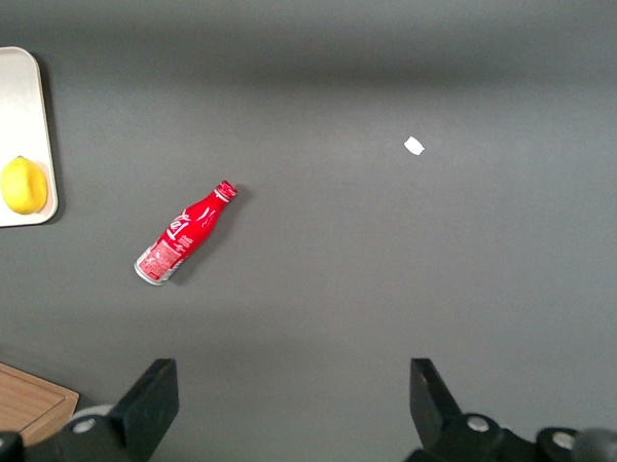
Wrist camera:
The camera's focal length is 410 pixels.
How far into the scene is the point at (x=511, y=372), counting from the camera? About 61.8 cm
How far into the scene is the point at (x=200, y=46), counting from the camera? About 56.1 cm
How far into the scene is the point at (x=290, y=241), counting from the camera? About 59.4 cm
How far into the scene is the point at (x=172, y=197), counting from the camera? About 58.8 cm
